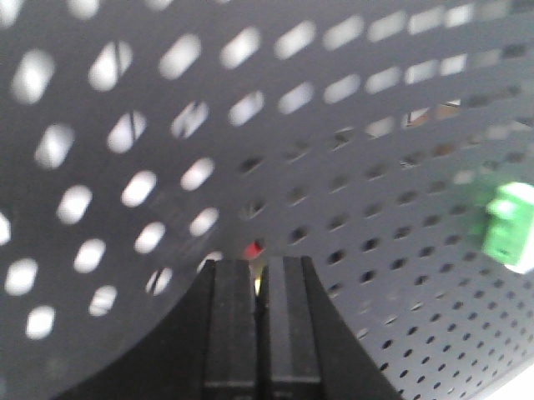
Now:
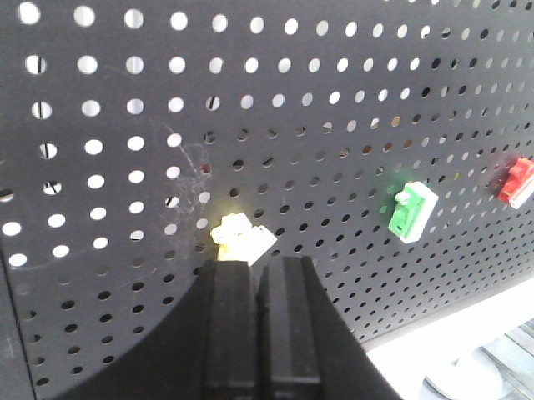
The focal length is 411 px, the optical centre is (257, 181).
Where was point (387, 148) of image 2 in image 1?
[473, 143]
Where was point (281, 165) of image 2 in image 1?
[321, 195]
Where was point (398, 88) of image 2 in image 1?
[479, 50]
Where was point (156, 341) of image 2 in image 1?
on the gripper
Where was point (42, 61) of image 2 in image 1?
out of view
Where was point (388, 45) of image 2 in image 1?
out of view
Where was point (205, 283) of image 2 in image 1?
on the gripper
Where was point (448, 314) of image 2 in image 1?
out of view
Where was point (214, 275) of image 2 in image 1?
on the gripper
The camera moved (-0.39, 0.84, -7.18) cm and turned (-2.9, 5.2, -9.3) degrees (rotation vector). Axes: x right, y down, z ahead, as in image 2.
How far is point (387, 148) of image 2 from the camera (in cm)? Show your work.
Same point in image 1: (473, 143)
Lens distortion: small
Corrected for the turn = (473, 143) rotated by (2.9, -5.2, 9.3) degrees = (433, 155)
Shift in x = 433 - 387 = 46 px
Pixels from centre = 433 - 257 = 176 px
Depth = (focal length · move right - pixels from centre · move ahead) / shift = (411 · (-0.39) - 176 · (-7.18)) / 46 = (-160.29 - (-1263.68)) / 46 = 1103.39 / 46 = 24.0 cm
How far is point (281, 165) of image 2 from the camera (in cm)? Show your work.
Same point in image 1: (321, 195)
Lens distortion: small
Corrected for the turn = (321, 195) rotated by (2.9, -5.2, 9.3) degrees = (282, 181)
Shift in y = 181 - 165 = 16 px
Pixels from centre = 181 - 181 = 0 px
Depth = (focal length · move down - pixels from centre · move ahead) / shift = (411 · 0.84 - 0 · (-7.18)) / 16 = (345.24 - 0) / 16 = 345.24 / 16 = 21.6 cm
